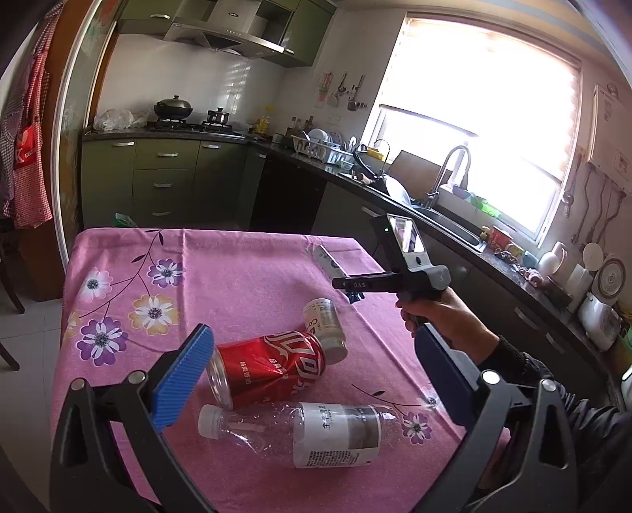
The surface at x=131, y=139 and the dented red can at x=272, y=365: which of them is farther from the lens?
The surface at x=131, y=139, by depth.
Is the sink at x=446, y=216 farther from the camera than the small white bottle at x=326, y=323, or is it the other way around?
Looks like the sink.
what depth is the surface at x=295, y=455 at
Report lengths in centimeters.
Approximately 14.6 centimeters.
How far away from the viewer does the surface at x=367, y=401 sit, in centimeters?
25.2 centimeters.
